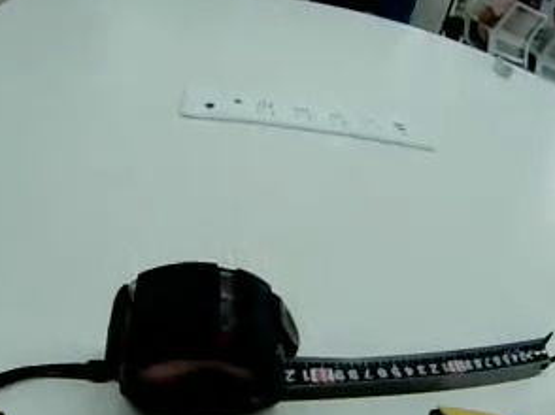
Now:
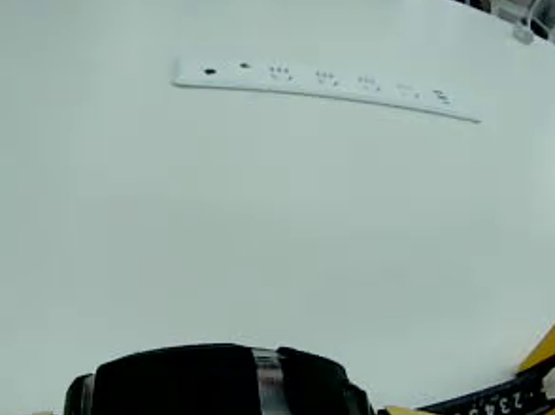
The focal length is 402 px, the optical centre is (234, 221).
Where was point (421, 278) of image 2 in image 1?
[361, 267]
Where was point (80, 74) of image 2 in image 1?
[106, 101]
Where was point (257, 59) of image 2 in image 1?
[255, 95]
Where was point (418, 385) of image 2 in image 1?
[350, 340]
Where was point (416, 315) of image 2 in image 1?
[354, 293]
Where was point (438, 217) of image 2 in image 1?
[383, 225]
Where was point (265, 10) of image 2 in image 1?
[261, 49]
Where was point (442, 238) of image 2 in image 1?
[383, 240]
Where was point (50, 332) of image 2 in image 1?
[89, 288]
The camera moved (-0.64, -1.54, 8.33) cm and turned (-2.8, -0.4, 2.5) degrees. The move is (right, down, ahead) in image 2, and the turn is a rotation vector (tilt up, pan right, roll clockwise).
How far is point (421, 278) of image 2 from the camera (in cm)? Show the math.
In image 1: (361, 267)
Lens distortion: too large to triangulate
Depth by eye ≈ 20.5 cm
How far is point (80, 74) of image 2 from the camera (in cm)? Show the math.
In image 1: (106, 101)
Lens distortion: too large to triangulate
Depth by eye ≈ 31.4 cm
